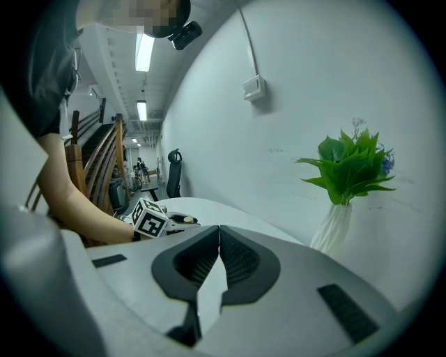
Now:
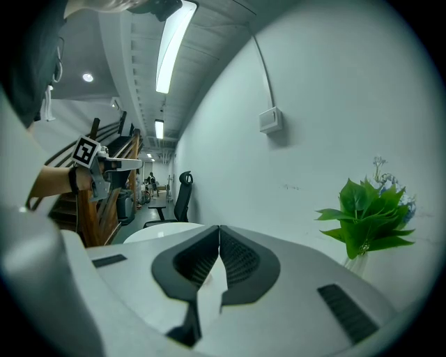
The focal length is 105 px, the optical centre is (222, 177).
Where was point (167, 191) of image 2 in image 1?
[158, 174]
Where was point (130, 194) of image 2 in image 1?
[121, 182]
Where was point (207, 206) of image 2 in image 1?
[198, 180]
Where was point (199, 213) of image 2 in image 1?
[191, 188]
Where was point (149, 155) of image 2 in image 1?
[134, 140]
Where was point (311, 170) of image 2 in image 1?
[294, 132]
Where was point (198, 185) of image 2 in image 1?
[188, 162]
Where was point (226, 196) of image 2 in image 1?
[216, 168]
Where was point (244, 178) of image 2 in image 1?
[231, 147]
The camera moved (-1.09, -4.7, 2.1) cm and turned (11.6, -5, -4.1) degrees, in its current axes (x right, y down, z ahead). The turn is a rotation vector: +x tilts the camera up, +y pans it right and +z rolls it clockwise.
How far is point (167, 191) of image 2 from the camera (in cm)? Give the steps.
In image 1: (158, 174)
Lens distortion: too large to triangulate
Depth by eye: about 360.2 cm
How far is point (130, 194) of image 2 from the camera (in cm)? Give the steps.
In image 1: (121, 182)
Lens distortion: too large to triangulate
Depth by eye: about 196.7 cm
